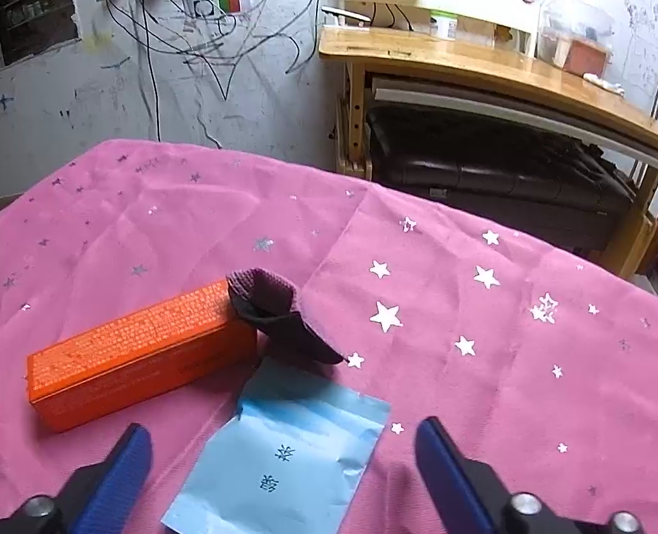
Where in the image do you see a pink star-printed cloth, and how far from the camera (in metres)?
(533, 399), 0.141 metres

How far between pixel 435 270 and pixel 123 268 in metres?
0.163

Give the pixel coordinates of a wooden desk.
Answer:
(500,64)

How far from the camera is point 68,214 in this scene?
0.231 m

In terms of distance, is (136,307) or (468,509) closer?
(468,509)

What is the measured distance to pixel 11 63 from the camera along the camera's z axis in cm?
116.5

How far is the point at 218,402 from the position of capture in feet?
0.440

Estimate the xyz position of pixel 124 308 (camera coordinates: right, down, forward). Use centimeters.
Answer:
(-9.7, 1.8, 16.7)

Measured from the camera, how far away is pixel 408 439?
127 millimetres

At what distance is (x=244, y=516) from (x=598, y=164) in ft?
4.826

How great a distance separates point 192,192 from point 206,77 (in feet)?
4.430

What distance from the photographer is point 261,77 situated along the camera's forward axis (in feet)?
4.418

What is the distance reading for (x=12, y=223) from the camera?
0.228 metres

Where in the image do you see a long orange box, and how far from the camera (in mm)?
(144, 350), 122 mm

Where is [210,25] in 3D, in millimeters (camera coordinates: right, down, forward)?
(-399, -919, 1205)

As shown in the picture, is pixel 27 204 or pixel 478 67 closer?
pixel 27 204

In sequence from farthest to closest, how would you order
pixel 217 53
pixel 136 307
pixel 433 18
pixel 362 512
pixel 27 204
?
pixel 217 53, pixel 433 18, pixel 27 204, pixel 136 307, pixel 362 512

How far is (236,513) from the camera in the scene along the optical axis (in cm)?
9.7

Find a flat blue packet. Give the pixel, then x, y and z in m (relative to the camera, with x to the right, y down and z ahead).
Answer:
(285,482), at (-0.012, 0.064, 0.103)

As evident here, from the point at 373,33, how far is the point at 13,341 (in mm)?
1179

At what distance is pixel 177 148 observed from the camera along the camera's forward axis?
11.70 inches
